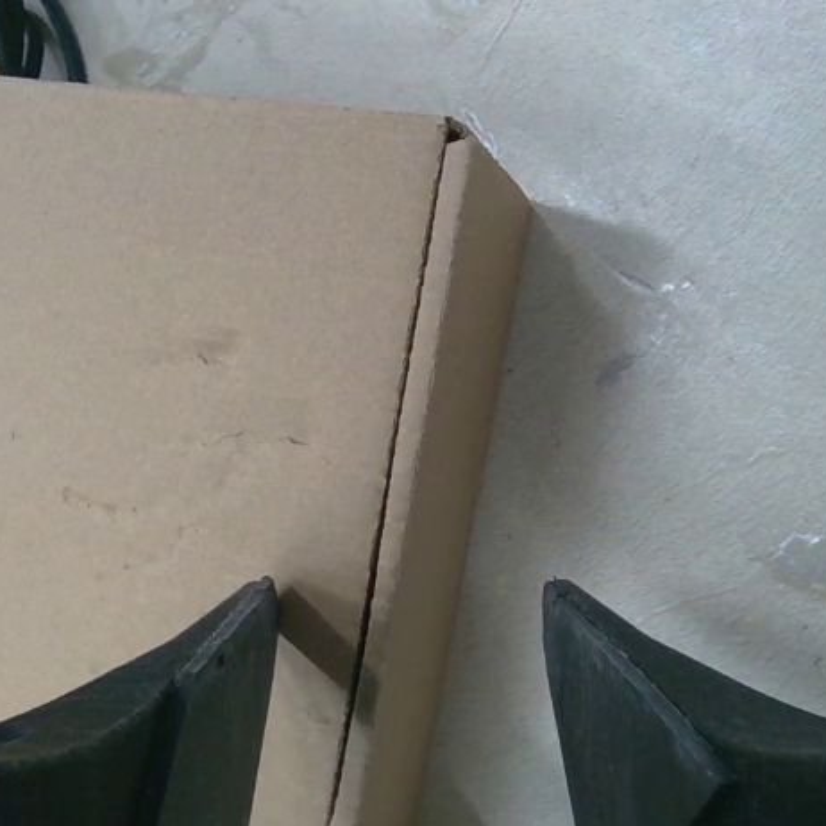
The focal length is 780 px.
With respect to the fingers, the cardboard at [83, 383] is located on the left.
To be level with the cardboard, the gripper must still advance 4 cm.
